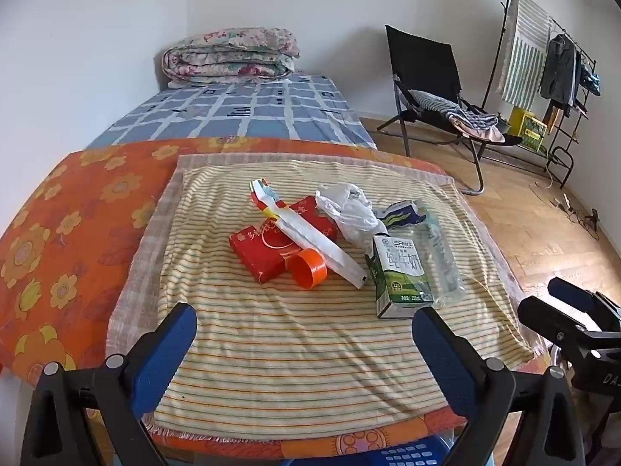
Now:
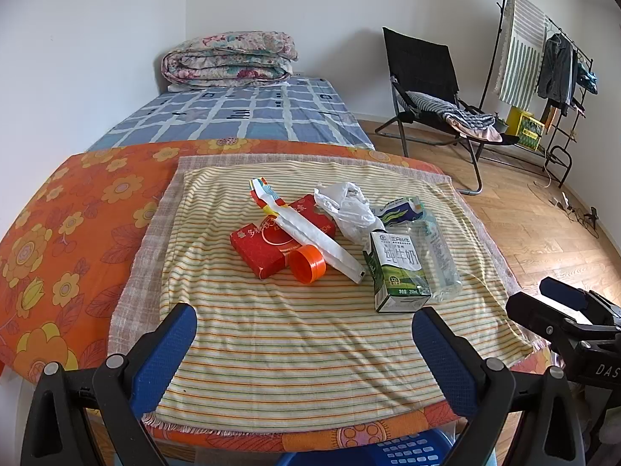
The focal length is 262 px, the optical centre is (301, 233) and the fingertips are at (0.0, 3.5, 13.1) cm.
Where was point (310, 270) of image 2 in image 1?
[311, 275]
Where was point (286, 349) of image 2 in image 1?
[286, 355]
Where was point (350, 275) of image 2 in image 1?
[352, 280]
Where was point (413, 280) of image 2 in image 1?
[416, 285]
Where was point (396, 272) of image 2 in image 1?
[398, 277]
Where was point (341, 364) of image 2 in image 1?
[341, 370]
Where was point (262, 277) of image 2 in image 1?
[261, 281]
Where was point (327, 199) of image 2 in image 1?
[329, 202]
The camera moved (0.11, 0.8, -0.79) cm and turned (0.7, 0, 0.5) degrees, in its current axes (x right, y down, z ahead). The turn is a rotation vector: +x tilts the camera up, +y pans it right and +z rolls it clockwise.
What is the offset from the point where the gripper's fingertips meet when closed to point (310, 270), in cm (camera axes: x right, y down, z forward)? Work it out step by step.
In image 1: (311, 275)
Lens distortion: small
Without the rotation = (311, 275) rotated by (-0.7, 0, -0.5) degrees = (311, 278)
Shift in y = 278 - 270 = 8 px, too small to triangulate
Depth ≈ 30.3 cm
Right of the camera = (x - centre x) · depth / focal length = (310 - 301) · 30.3 / 262 = 1.0 cm
Down from the camera = (y - centre y) · depth / focal length = (270 - 233) · 30.3 / 262 = 4.3 cm
Offset = (right, down, depth) - fingertips = (1.0, 4.3, 30.3) - (0.0, 3.5, 13.1) = (1.0, 0.8, 17.2) cm
Is that point where the fingertips would close? no
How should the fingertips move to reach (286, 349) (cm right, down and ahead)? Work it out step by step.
In image 1: (286, 355)
Lens distortion: too large to triangulate
Depth ≈ 26.6 cm
Right of the camera ≈ -1.7 cm
Down from the camera ≈ 12.7 cm
Offset = (right, down, depth) - fingertips = (-1.7, 12.7, 26.6) - (0.0, 3.5, 13.1) = (-1.7, 9.2, 13.5) cm
Is that point where the fingertips would close? no
